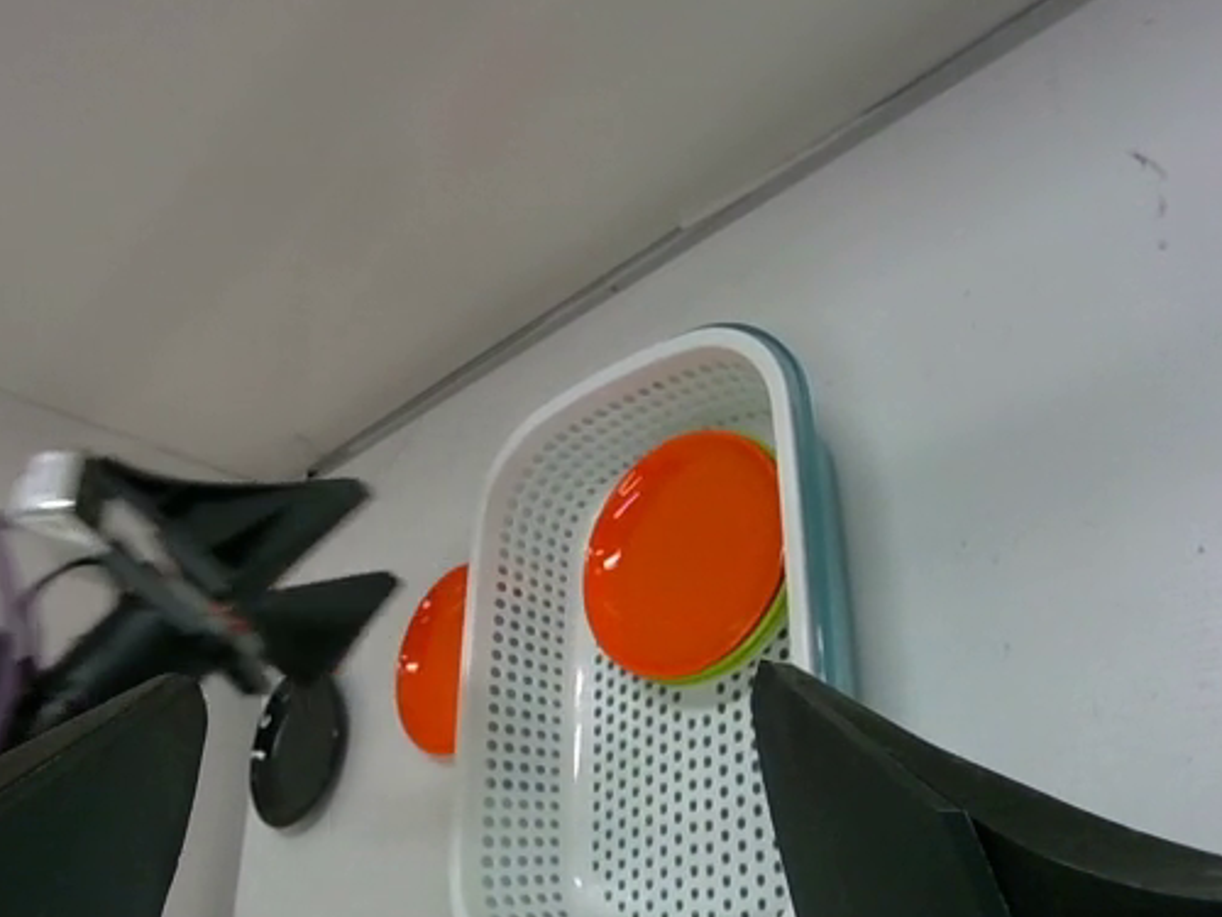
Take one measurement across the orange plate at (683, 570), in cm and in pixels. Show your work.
True size ~ 14.4 cm
Opposite edges: (684, 436), (684, 676)
Size in the image = 676 - 436 = 240 px
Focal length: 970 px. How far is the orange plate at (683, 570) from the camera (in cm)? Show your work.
Distance = focal length * true size / size in the image = 970 * 14.4 / 240 = 58.2 cm
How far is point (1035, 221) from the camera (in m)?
0.498
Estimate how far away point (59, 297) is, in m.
0.830
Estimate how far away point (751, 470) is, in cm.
53.6
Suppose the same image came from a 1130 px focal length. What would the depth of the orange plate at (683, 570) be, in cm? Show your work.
Distance = focal length * true size / size in the image = 1130 * 14.4 / 240 = 67.8 cm
